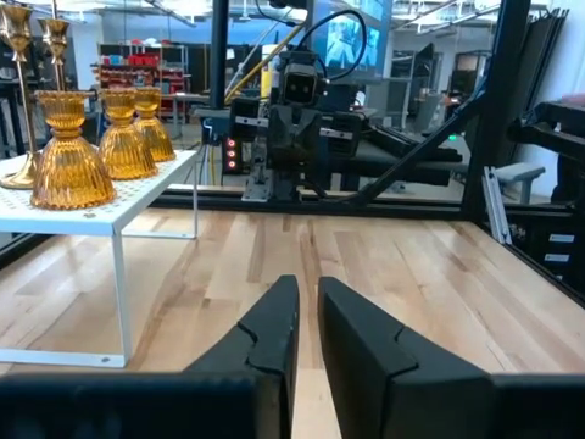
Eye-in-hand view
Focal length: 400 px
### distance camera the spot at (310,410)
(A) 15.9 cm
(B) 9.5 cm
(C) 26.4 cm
C

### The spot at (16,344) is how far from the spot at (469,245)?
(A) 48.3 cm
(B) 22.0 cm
A

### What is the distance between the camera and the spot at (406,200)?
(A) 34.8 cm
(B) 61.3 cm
B

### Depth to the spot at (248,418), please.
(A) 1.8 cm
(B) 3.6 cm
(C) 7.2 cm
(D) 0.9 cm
B

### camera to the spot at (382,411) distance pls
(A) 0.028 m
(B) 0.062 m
B

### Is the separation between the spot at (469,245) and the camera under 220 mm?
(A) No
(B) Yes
A

